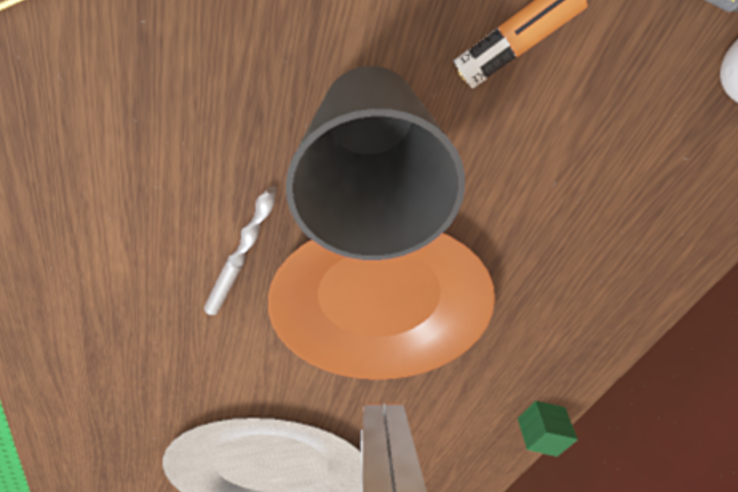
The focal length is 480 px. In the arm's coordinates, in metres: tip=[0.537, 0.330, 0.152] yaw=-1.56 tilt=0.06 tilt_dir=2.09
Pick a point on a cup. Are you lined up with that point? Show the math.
Cup: at (374, 170)
Spot straight below the gripper: (363, 98)
Error right in the picture ≈ 0.008 m
Error up in the picture ≈ -0.038 m
Picture right, in the arm's axes = (cos(yaw), sin(yaw)) = (cos(-1.56), sin(-1.56)) = (0.011, -1.000)
Picture up, in the arm's axes = (-sin(yaw), cos(yaw)) = (1.000, 0.011)
Move = error right × picture right + error up × picture up = 0.008 × (0.011, -1.000) + (-0.038) × (1.000, 0.011) = (-0.038, -0.008) m
Target = tip + move = (0.537, 0.330) + (-0.038, -0.008) = (0.499, 0.322) m
Length of the move = √((-0.038)² + (-0.008)²) = 0.039 m
Lined up (within 0.02 m)? 0.039 ≥ 0.02, so no
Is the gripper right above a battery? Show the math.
Battery: at (521, 31)
Spot straight below the gripper: (363, 98)
Error right in the picture ≈ 0.077 m
Error up in the picture ≈ 0.042 m
Picture right, in the arm's axes = (cos(yaw), sin(yaw)) = (cos(-1.56), sin(-1.56)) = (0.011, -1.000)
Picture up, in the arm's axes = (-sin(yaw), cos(yaw)) = (1.000, 0.011)
Move = error right × picture right + error up × picture up = 0.077 × (0.011, -1.000) + 0.042 × (1.000, 0.011) = (0.043, -0.077) m
Target = tip + move = (0.537, 0.330) + (0.043, -0.077) = (0.580, 0.253) m
Length of the move = √(0.043² + (-0.077)²) = 0.088 m
Lined up (within 0.02 m)? 0.088 ≥ 0.02, so no
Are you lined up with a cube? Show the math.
Cube: at (547, 428)
Spot straight below the gripper: (363, 98)
Error right in the picture ≈ 0.180 m
Error up in the picture ≈ -0.303 m
Picture right, in the arm's axes = (cos(yaw), sin(yaw)) = (cos(-1.56), sin(-1.56)) = (0.011, -1.000)
Picture up, in the arm's axes = (-sin(yaw), cos(yaw)) = (1.000, 0.011)
Move = error right × picture right + error up × picture up = 0.180 × (0.011, -1.000) + (-0.303) × (1.000, 0.011) = (-0.301, -0.183) m
Target = tip + move = (0.537, 0.330) + (-0.301, -0.183) = (0.236, 0.147) m
Length of the move = √((-0.301)² + (-0.183)²) = 0.352 m
Lined up (within 0.02 m)? 0.352 ≥ 0.02, so no
